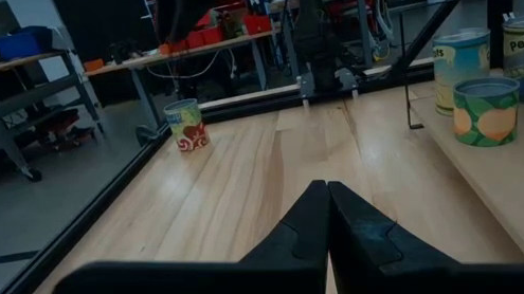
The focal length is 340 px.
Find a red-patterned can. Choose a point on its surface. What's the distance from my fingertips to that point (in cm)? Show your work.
Where the fingertips would meet: at (334, 201), depth: about 11.0 cm
Red-patterned can: at (186, 124), depth: about 64.9 cm
Forward = object depth - fingertip depth = 64.9 - 11.0 = 53.9 cm
Right of the fingertips: about -22.9 cm
Down from the fingertips: about -5.2 cm
Straight-line distance = sqrt(forward^2 + right^2 + down^2) = sqrt(53.9^2 + (-22.9)^2 + (-5.2)^2) = 58.8 cm
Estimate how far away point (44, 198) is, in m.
2.51
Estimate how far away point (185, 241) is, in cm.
39.4
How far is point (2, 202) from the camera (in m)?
2.59
